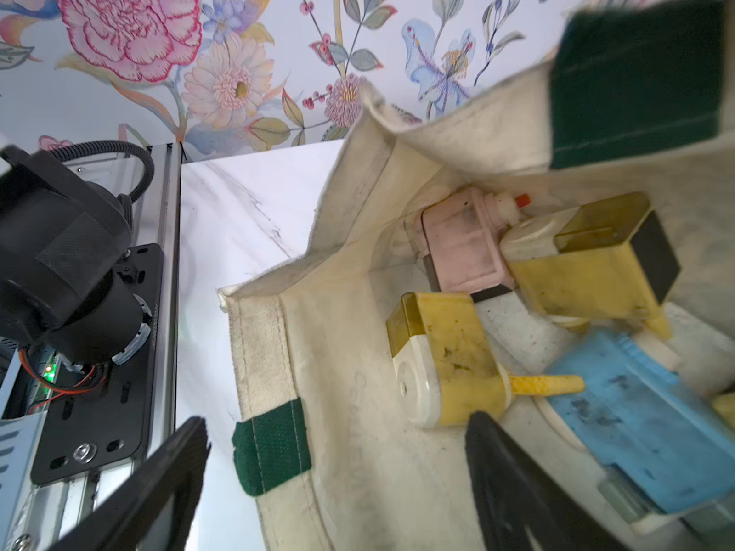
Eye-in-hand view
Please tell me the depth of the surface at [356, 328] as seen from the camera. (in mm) ~247 millimetres.
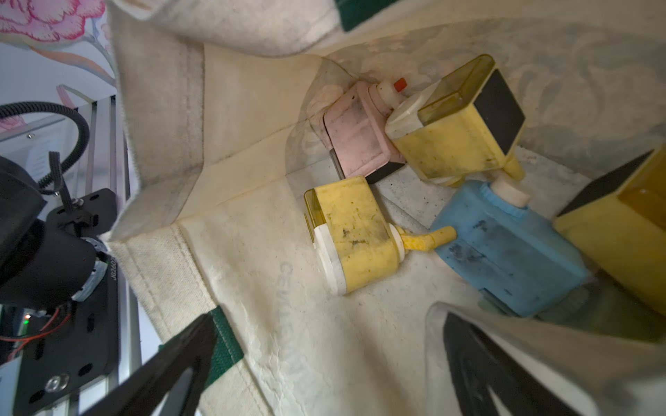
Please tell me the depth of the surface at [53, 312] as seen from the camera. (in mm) ~216 millimetres.
